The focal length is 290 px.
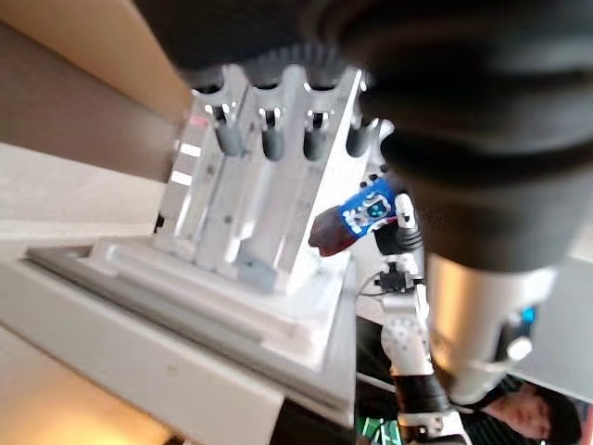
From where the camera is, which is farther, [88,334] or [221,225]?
[221,225]

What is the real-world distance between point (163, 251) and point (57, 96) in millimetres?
562

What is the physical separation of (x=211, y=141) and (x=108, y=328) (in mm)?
193

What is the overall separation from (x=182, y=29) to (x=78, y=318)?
231mm

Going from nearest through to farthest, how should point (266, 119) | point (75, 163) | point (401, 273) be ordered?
point (266, 119) → point (401, 273) → point (75, 163)

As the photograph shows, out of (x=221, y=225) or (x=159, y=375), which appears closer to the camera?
(x=159, y=375)

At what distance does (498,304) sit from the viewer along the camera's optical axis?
7.3cm

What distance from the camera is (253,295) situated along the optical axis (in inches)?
10.31

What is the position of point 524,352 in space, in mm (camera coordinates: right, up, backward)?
(63, -32, -82)

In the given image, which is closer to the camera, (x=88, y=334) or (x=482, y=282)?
(x=482, y=282)

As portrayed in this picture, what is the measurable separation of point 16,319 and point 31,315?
0.056 feet

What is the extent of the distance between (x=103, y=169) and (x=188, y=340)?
750mm

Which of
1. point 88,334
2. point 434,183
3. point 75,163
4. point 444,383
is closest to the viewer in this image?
point 434,183

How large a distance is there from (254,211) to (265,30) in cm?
22.2

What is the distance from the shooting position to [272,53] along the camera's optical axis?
75 millimetres

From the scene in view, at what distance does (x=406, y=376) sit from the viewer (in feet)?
1.266

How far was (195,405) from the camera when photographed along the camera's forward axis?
0.194 m

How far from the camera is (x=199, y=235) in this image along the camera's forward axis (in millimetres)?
294

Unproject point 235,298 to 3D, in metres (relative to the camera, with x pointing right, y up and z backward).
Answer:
(-0.058, -0.050, -0.247)

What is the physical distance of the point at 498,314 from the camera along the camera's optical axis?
0.075 m

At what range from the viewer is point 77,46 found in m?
0.511

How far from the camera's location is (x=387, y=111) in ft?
0.205

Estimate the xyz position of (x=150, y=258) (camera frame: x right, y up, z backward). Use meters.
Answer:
(-0.144, -0.017, -0.275)
